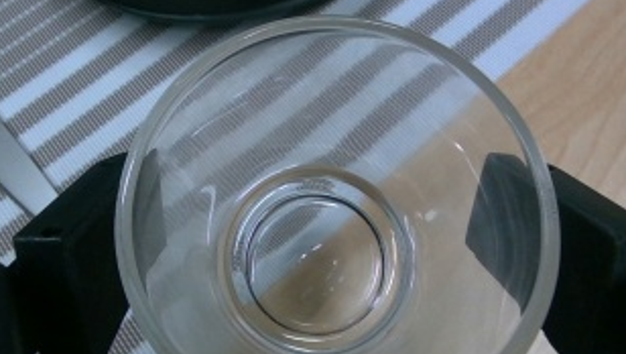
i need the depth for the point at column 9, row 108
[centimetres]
20.0 centimetres
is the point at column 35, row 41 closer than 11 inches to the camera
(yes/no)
Yes
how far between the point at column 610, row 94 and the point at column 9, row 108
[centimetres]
28.1 centimetres
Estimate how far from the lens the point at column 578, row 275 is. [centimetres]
7.7 centimetres
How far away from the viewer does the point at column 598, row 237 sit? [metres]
0.073 metres
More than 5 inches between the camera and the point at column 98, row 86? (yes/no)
Yes
